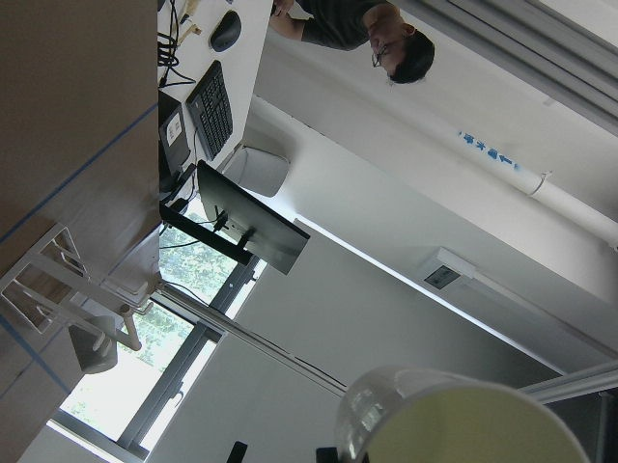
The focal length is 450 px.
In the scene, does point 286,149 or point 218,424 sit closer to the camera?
point 218,424

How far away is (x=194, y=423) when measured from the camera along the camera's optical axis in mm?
2332

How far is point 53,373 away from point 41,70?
2.571 ft

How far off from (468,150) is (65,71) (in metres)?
2.233

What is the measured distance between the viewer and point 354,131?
7.933 feet

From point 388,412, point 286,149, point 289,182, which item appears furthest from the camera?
point 289,182

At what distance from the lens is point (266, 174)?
8.630 feet

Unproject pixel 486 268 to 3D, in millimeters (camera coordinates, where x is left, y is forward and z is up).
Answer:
(-1022, 2596, -200)

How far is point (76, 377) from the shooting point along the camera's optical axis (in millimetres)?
1196

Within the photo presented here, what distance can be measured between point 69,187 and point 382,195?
199.8cm

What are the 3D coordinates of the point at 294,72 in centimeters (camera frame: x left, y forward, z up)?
(8.5, 247.1, 88.9)

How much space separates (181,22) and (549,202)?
7.254 ft

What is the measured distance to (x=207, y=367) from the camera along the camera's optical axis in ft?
8.059

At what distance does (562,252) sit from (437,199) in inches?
29.55

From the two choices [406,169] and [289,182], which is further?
[289,182]

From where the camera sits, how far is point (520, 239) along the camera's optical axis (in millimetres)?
2396

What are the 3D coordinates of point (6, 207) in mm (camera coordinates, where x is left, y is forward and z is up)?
(383, 564, 33)

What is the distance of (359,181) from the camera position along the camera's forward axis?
2508mm

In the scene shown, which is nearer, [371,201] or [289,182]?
[371,201]

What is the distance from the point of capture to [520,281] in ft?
8.345

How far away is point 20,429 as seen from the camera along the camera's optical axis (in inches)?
40.24

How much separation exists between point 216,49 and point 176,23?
8.98 inches

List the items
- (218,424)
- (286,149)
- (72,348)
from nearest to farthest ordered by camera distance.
(72,348)
(218,424)
(286,149)
